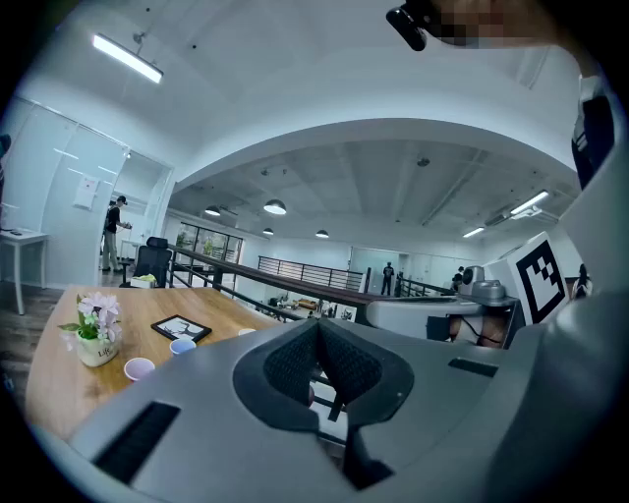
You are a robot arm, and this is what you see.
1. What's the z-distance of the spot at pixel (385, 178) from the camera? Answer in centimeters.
345.5
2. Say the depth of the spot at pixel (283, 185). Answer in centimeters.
449.4
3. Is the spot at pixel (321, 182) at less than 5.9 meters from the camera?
yes
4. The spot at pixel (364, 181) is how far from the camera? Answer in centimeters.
377.3
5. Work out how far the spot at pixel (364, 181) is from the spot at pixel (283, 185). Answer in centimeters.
247.1
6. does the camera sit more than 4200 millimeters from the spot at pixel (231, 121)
no
